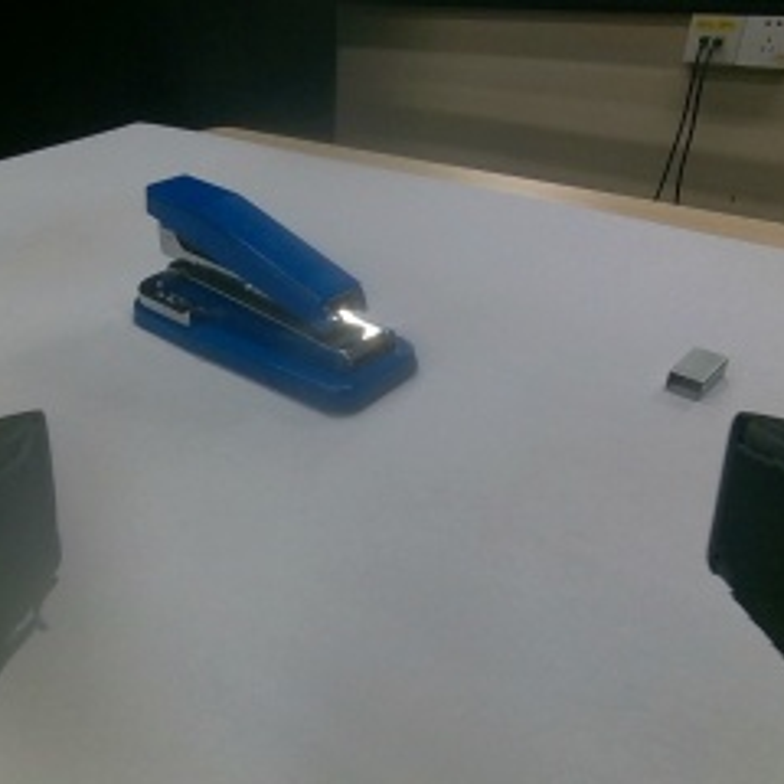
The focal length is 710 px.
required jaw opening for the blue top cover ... 2.6 cm.
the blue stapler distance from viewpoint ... 28.8 cm.
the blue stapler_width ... 5.6 cm.
